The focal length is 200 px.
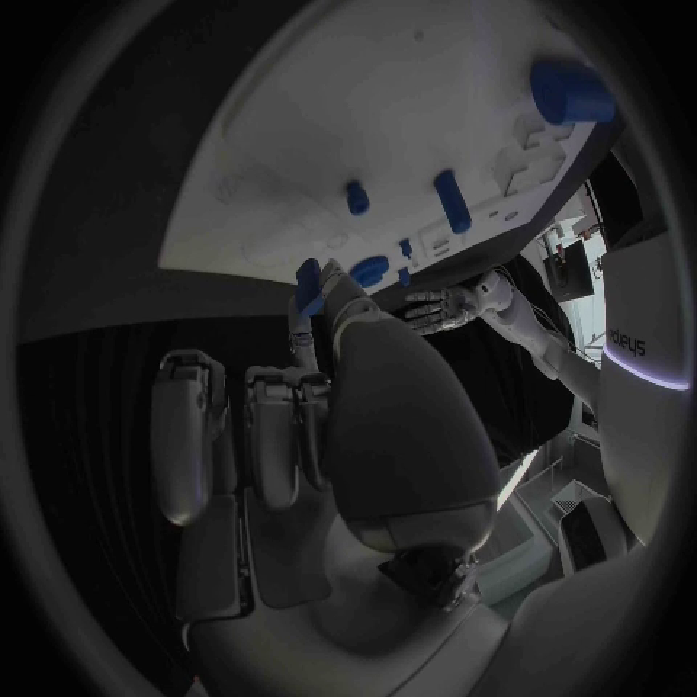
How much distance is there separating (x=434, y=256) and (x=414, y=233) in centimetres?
9.7

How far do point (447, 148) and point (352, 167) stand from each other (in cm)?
6.4

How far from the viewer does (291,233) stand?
152 millimetres

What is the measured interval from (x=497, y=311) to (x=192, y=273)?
607 mm

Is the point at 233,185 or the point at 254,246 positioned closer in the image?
the point at 233,185

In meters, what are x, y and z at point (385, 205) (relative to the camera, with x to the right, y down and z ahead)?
(0.032, -0.088, 0.133)

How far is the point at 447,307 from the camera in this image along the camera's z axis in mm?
446

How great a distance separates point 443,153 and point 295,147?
0.304ft

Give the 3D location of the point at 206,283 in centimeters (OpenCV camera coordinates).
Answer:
(-14.5, -5.4, 17.3)

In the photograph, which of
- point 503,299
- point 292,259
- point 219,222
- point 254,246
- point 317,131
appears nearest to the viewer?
point 317,131

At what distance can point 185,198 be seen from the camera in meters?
0.077

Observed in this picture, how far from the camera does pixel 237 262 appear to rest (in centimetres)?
15.9

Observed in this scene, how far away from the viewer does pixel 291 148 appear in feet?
0.231

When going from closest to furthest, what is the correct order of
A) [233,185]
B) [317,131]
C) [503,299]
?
1. [317,131]
2. [233,185]
3. [503,299]

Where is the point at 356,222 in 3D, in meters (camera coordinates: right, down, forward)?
(0.010, -0.082, 0.147)

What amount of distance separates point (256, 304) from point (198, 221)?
181mm

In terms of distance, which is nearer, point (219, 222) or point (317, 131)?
point (317, 131)

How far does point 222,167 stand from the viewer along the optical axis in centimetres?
7.4

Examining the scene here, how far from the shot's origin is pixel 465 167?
106 millimetres

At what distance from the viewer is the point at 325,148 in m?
0.077

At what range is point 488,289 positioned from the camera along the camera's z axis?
385 millimetres

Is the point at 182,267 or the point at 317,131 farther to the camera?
the point at 182,267

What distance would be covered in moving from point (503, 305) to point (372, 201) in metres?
0.462
